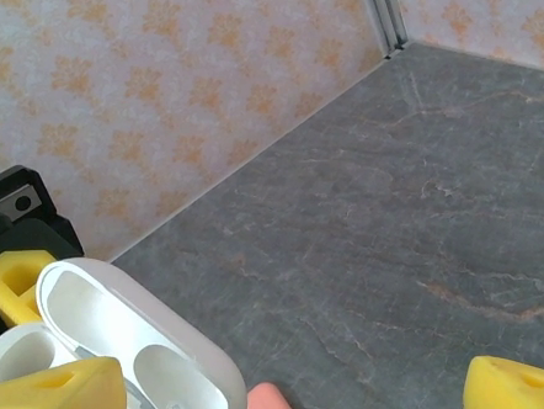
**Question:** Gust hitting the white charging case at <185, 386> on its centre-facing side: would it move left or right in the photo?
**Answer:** left

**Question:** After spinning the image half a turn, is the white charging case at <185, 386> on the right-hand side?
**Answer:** yes

